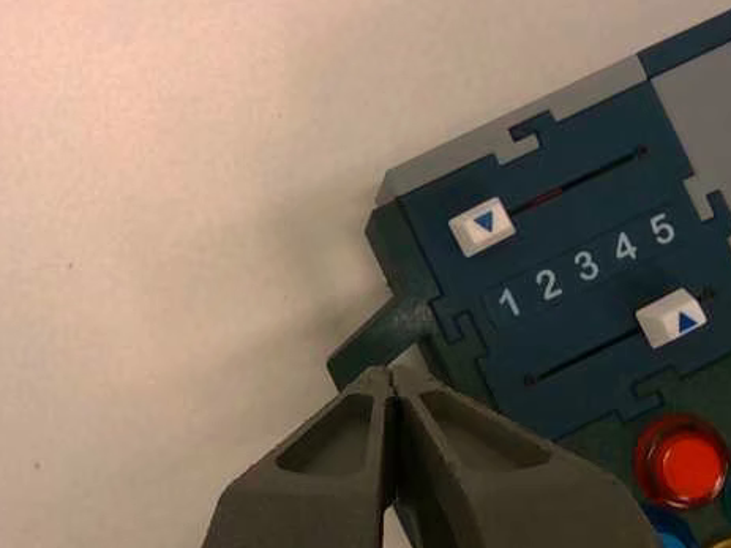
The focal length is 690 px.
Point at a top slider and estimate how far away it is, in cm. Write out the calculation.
Location: (482, 228)
Opposite edges: (456, 239), (507, 214)
Size in the image = √((507 − 456)² + (239 − 214)²) = 57 px
Physical size ≈ 1.8 cm
Distance = focal length × physical size / size in the image = 690 × 1.8 / 57 = 21.8 cm
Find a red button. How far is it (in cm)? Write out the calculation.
Location: (682, 460)
Opposite edges: (667, 505), (693, 416)
Size in the image = √((693 − 667)² + (505 − 416)²) = 93 px
Physical size ≈ 3.2 cm
Distance = focal length × physical size / size in the image = 690 × 3.2 / 93 = 23.7 cm
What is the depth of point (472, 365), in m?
0.24
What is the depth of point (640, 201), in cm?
23.9
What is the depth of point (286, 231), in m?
0.32
